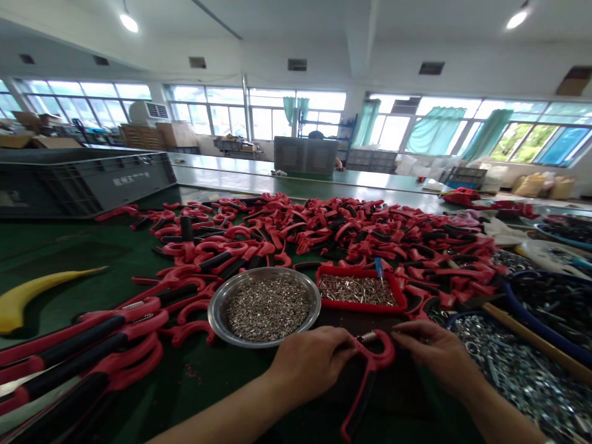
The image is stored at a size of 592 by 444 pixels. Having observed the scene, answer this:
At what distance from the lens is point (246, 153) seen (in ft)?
21.04

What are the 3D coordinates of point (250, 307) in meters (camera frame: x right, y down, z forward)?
(-0.081, 0.208, 0.357)

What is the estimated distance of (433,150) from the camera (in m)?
5.35

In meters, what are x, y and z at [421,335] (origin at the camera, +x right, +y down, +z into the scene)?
(0.193, 0.231, 0.271)

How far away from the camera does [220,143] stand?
6.58 metres

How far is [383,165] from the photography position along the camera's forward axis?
4862 millimetres

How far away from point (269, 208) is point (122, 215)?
0.53m

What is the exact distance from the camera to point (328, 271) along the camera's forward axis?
0.46m

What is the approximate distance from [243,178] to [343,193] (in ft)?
12.70

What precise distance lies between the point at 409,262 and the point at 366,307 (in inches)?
10.19

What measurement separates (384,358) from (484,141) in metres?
7.54

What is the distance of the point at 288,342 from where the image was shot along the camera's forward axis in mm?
241

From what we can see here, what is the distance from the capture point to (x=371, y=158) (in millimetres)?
4831

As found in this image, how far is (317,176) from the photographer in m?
1.99

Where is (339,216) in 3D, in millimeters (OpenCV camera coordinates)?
(166, -26, 706)

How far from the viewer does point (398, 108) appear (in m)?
4.71

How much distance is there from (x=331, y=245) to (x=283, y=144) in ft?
5.18
